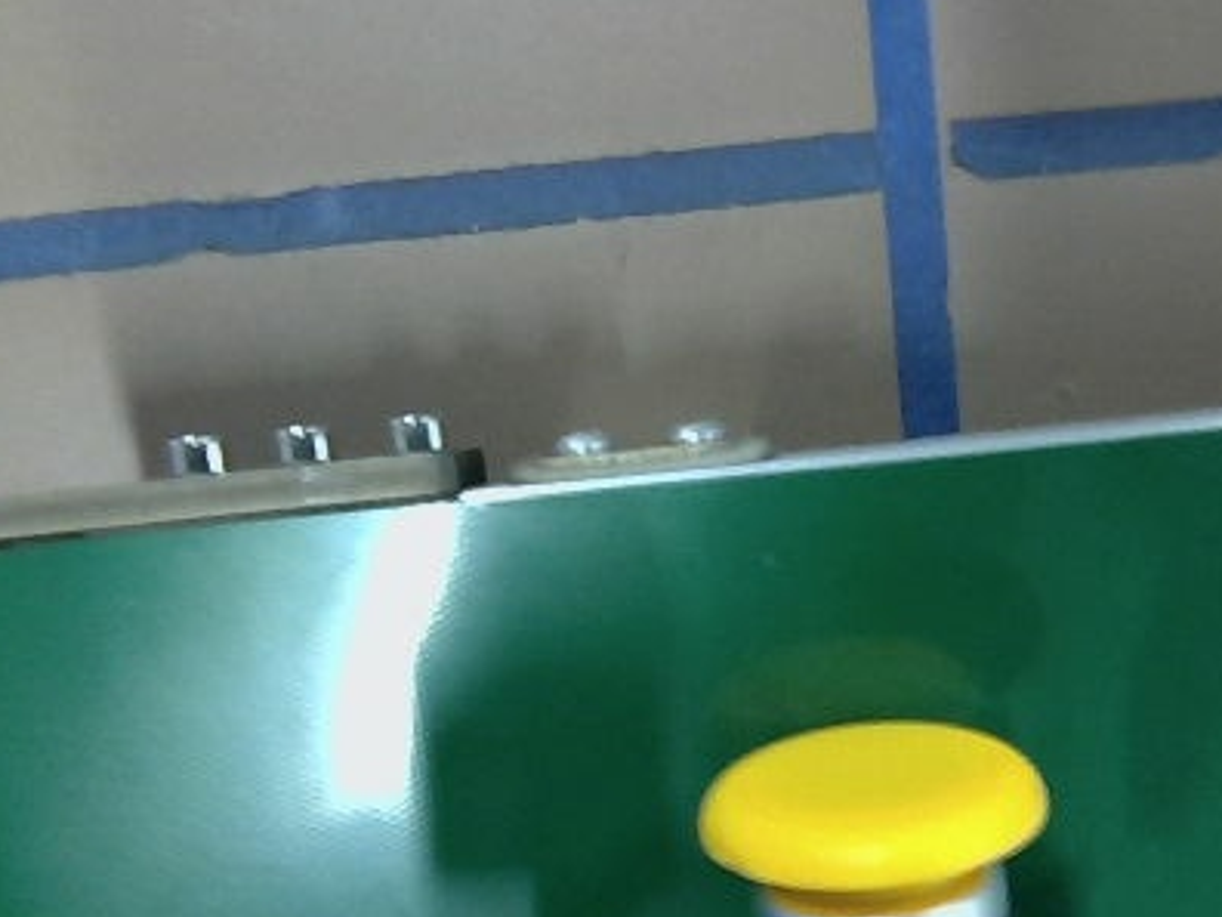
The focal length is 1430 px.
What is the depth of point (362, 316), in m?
0.247
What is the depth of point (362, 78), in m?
0.242
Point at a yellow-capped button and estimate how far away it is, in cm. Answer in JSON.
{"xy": [871, 810], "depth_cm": 16.9}
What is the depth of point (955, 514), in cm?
18.1
